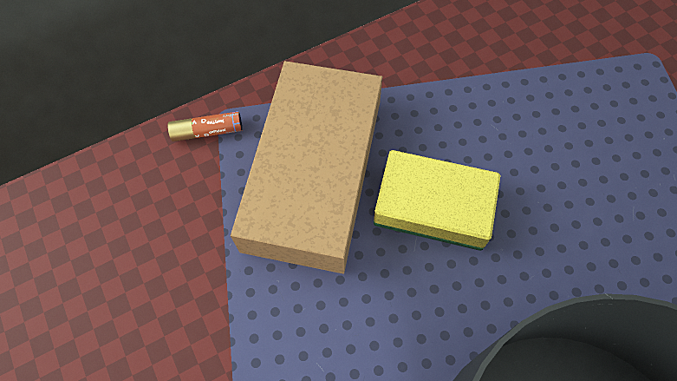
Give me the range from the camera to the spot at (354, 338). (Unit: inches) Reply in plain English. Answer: Maybe 16.3 inches.
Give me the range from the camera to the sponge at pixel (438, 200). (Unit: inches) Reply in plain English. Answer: Maybe 17.0 inches.
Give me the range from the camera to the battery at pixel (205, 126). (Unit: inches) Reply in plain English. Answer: Maybe 18.8 inches.
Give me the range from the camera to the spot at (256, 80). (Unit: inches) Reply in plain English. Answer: Maybe 20.5 inches.
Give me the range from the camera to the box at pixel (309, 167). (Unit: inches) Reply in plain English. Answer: Maybe 16.9 inches.
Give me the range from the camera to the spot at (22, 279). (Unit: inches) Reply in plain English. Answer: Maybe 17.2 inches.
